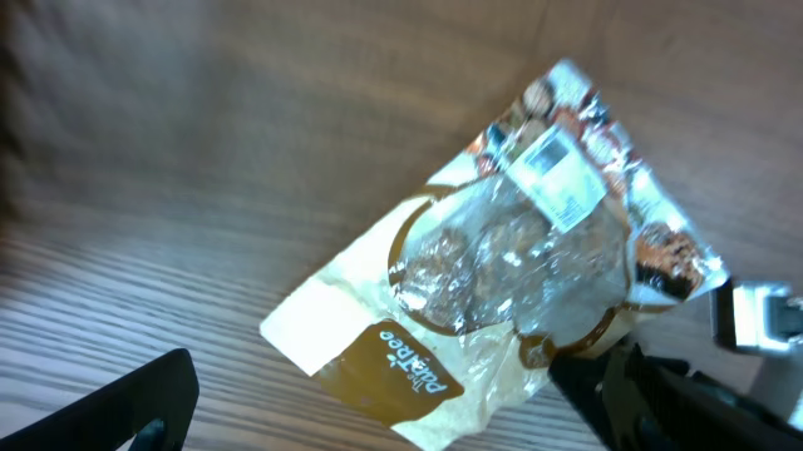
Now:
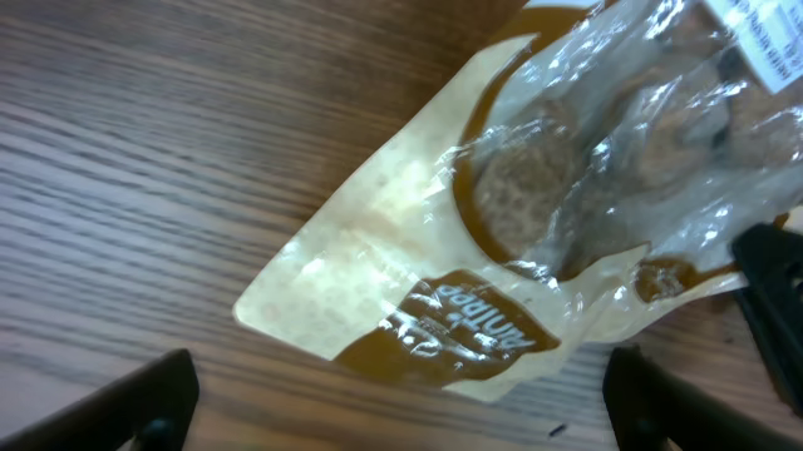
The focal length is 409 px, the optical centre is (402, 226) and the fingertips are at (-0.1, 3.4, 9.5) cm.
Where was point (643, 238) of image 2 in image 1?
[509, 316]
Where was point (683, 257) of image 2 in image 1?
[544, 335]
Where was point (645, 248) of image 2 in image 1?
[511, 323]
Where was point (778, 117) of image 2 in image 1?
[571, 247]
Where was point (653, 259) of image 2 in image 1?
[527, 336]
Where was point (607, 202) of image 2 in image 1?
[487, 291]
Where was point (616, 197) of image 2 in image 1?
[491, 289]
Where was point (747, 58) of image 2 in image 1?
[545, 214]
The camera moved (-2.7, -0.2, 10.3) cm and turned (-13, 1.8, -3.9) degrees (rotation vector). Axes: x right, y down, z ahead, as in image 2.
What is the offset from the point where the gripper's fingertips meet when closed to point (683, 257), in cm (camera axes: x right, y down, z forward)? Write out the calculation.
In image 1: (544, 335)
Lens distortion: small
Without the rotation = (544, 335) rotated by (13, -1.8, 3.9) degrees = (521, 248)
Disparity in x = 521 - 683 = -162 px
Pixels from centre = 521 - 402 = 119 px
Depth = (focal length · move right - pixels from centre · move ahead) / disparity = (409 · (-2.7) - 119 · 10.3) / (-162) = (-1104.3 - 1225.7) / (-162) = -2330 / (-162) = 14.4 cm
Right of the camera = (x - centre x) · depth / focal length = (683 - 402) · 14.4 / 409 = 9.9 cm
Down from the camera = (y - centre y) · depth / focal length = (257 - 226) · 14.4 / 409 = 1.1 cm
Offset = (right, down, depth) - fingertips = (9.9, 1.1, 14.4) - (-0.1, 3.4, 9.5) = (10.0, -2.3, 4.9) cm
Is that point where the fingertips would close? no
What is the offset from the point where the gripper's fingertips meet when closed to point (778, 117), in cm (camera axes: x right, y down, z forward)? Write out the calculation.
In image 1: (571, 247)
Lens distortion: small
Without the rotation = (571, 247) rotated by (13, -1.8, 3.9) degrees = (559, 165)
Disparity in x = 559 - 778 = -219 px
Pixels from centre = 559 - 402 = 157 px
Depth = (focal length · move right - pixels from centre · move ahead) / disparity = (409 · (-2.7) - 157 · 10.3) / (-219) = (-1104.3 - 1617.1) / (-219) = -2721.4 / (-219) = 12.4 cm
Right of the camera ≈ 11.6 cm
Down from the camera ≈ -3.4 cm
Offset = (right, down, depth) - fingertips = (11.6, -3.4, 12.4) - (-0.1, 3.4, 9.5) = (11.7, -6.8, 2.9) cm
Is that point where the fingertips would close? no
